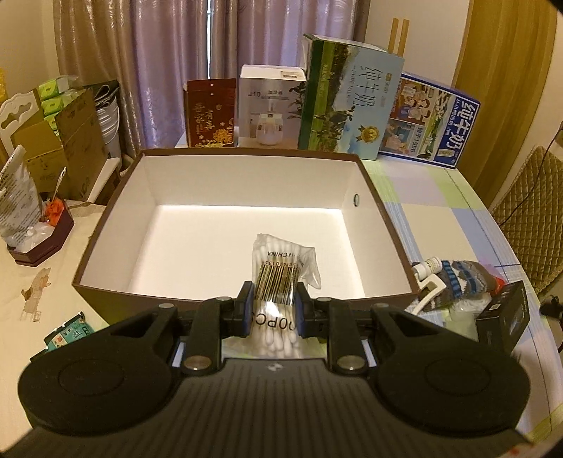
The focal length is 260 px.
| the spot at pixel (248, 160) depth | 0.378 m |
| the spot at pixel (394, 78)/the spot at pixel (280, 299) farther from lens | the spot at pixel (394, 78) |
| closer: the spot at pixel (134, 124) or the spot at pixel (315, 134) | the spot at pixel (315, 134) |
| the spot at pixel (394, 78) ↔ the spot at pixel (280, 299) distance | 0.524 m |
